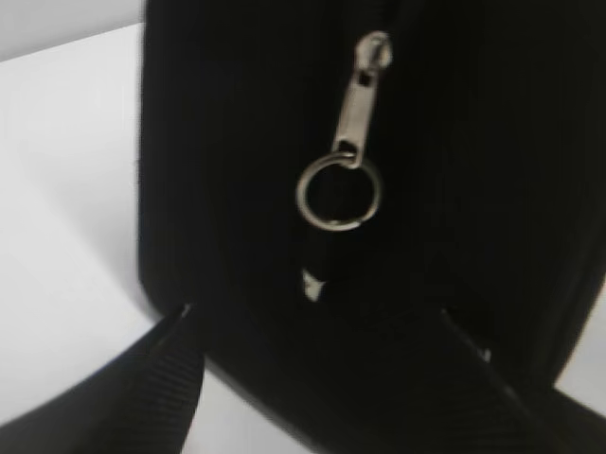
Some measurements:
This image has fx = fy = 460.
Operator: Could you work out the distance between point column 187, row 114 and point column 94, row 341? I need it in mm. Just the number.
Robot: 109
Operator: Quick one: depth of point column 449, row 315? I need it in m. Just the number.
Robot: 0.108
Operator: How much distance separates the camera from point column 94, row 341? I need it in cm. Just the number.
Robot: 19.6
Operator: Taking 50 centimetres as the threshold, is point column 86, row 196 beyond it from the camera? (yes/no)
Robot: No
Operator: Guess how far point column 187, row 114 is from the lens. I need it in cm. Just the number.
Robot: 15.0
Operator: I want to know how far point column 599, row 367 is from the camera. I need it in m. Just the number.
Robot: 0.190
